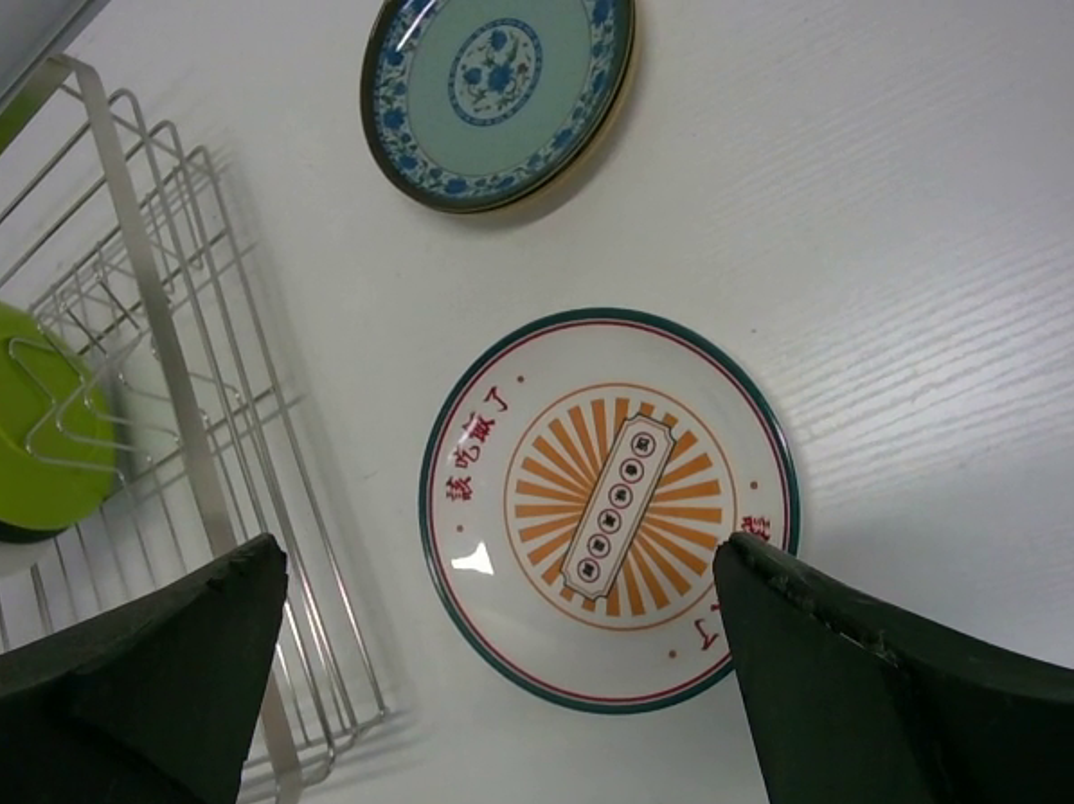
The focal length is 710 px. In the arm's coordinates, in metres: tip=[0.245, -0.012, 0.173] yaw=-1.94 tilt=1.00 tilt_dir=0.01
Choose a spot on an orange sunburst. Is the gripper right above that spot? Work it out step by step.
Orange sunburst: pixel (682, 513)
Spot straight below the gripper: (695, 510)
Offset right in the picture ~ -0.006 m
Offset up in the picture ~ -0.001 m
Picture right, in the arm's axes = (cos(yaw), sin(yaw)) = (cos(-1.94), sin(-1.94)) = (-0.361, -0.933)
Picture up, in the arm's axes = (-sin(yaw), cos(yaw)) = (0.933, -0.361)
Move = offset right * picture right + offset up * picture up = -0.006 * (-0.361, -0.933) + (-0.001) * (0.933, -0.361) = (0.001, 0.006) m
New position = tip + move = (0.245, -0.012) + (0.001, 0.006) = (0.246, -0.006) m
Length of the move = sqrt(0.001**2 + 0.006**2) = 0.006 m
Lined up (within 0.02 m)? 0.006 < 0.02, so yes
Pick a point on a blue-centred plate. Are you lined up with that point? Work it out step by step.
Blue-centred plate: pixel (499, 92)
Spot straight below the gripper: (695, 510)
Offset right in the picture ~ -0.089 m
Offset up in the picture ~ 0.205 m
Picture right, in the arm's axes = (cos(yaw), sin(yaw)) = (cos(-1.94), sin(-1.94)) = (-0.361, -0.933)
Picture up, in the arm's axes = (-sin(yaw), cos(yaw)) = (0.933, -0.361)
Move = offset right * picture right + offset up * picture up = -0.089 * (-0.361, -0.933) + 0.205 * (0.933, -0.361) = (0.223, 0.009) m
New position = tip + move = (0.245, -0.012) + (0.223, 0.009) = (0.468, -0.003) m
Length of the move = sqrt(0.223**2 + 0.009**2) = 0.223 m
Lined up (within 0.02 m)? 0.223 >= 0.02, so no
